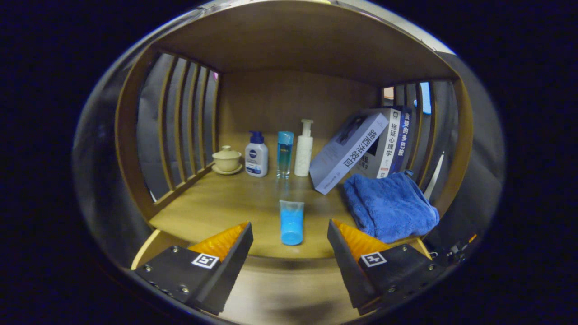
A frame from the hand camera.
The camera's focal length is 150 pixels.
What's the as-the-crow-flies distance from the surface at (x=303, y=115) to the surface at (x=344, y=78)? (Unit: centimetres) The surface at (x=344, y=78) lies at a distance from the surface at (x=303, y=115) of about 21.0 centimetres.
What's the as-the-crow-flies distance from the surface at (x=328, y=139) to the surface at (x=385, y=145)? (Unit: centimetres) The surface at (x=385, y=145) lies at a distance from the surface at (x=328, y=139) of about 20.1 centimetres.
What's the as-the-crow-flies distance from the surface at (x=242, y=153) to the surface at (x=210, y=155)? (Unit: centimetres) The surface at (x=210, y=155) lies at a distance from the surface at (x=242, y=153) of about 10.7 centimetres.
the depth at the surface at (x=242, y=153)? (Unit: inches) Measured from the camera, the surface at (x=242, y=153) is 18.4 inches away.
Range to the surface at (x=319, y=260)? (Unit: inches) From the viewpoint of this photo, the surface at (x=319, y=260) is 6.5 inches away.
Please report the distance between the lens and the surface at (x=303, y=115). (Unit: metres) The estimated depth of the surface at (x=303, y=115) from the camera is 0.428 metres.
